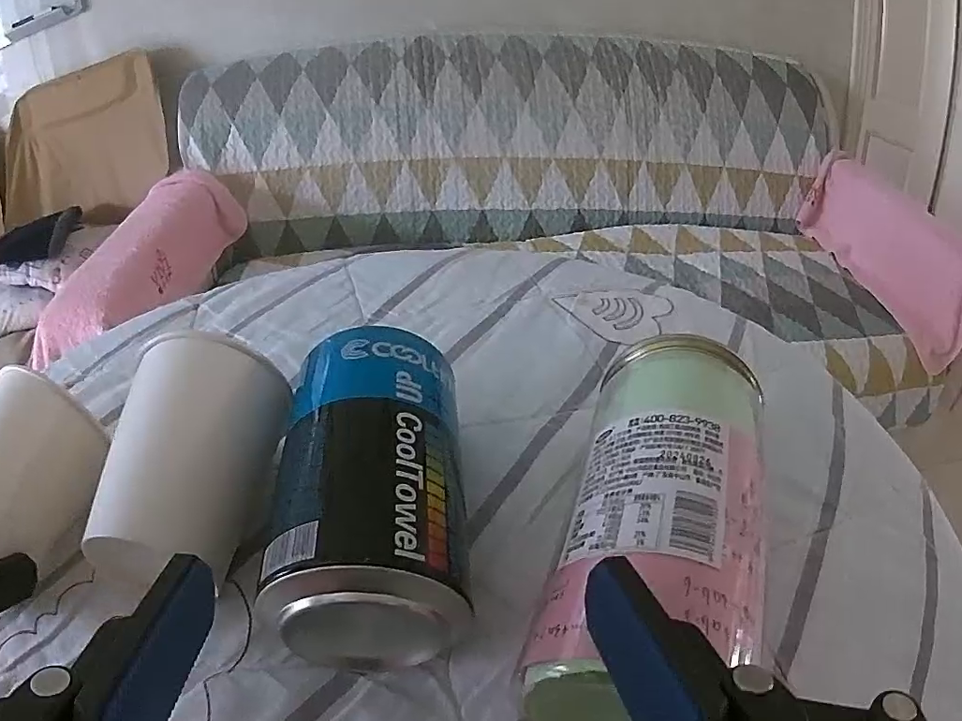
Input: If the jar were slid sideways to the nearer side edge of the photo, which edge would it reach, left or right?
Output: right
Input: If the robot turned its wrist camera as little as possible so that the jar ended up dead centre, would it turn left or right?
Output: right
